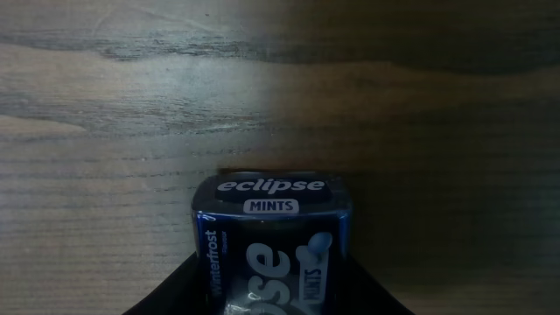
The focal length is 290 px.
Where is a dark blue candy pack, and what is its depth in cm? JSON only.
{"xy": [271, 217], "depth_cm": 6.4}
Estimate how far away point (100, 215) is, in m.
0.097
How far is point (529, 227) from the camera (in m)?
0.092
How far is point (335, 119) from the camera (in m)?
0.082
